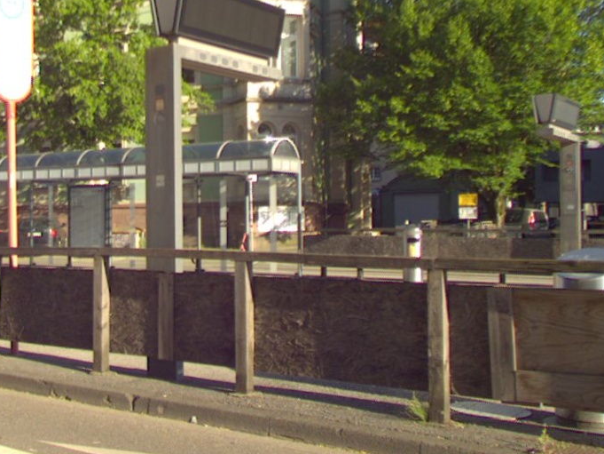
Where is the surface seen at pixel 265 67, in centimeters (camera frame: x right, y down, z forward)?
(-35, -142, 818)

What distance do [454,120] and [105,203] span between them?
588 inches

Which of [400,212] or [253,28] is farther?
[400,212]

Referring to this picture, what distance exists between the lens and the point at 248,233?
67.1 feet

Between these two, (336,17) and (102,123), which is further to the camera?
(336,17)

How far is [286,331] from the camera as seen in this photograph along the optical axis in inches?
252

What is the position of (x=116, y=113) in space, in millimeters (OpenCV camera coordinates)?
(-6332, -3807, 29867)

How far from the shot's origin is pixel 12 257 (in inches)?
314

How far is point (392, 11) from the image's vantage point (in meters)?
35.3

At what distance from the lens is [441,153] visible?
31.9 metres

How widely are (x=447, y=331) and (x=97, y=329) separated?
2883mm

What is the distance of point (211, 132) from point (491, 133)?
10.8m

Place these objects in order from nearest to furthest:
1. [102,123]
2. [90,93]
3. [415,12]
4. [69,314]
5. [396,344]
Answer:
[396,344] < [69,314] < [90,93] < [415,12] < [102,123]

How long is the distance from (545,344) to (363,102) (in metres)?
27.2

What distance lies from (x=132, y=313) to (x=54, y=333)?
0.90 m

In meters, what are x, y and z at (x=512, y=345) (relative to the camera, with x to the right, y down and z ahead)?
(1.20, 0.67, 5.69)

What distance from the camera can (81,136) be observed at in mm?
32483

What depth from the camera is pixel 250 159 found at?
62.2 feet

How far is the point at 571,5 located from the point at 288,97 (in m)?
10.3

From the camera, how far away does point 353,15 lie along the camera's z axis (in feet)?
132

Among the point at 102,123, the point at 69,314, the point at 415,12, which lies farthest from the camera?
the point at 102,123

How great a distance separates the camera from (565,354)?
18.2 ft
